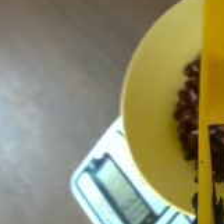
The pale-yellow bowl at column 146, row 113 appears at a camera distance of 251 mm.
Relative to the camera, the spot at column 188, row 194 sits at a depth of 226 mm.
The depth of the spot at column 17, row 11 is 437 mm.
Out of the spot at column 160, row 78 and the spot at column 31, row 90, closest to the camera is the spot at column 160, row 78.
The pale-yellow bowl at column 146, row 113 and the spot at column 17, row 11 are 231 mm apart.
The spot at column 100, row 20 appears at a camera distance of 381 mm.
